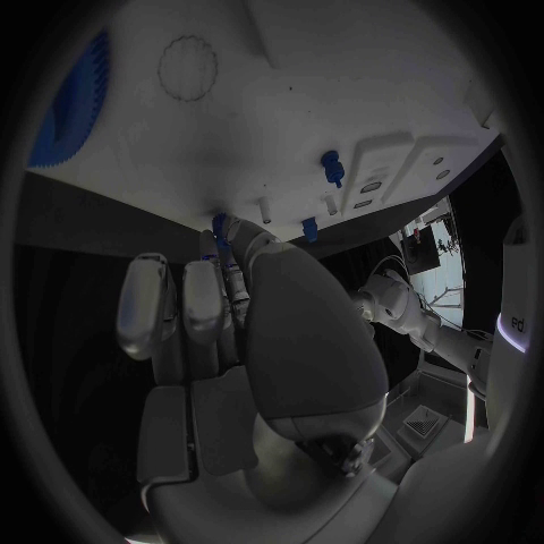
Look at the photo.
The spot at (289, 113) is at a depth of 6 cm.
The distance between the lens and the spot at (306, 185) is 13 cm.
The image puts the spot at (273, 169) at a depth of 10 cm.
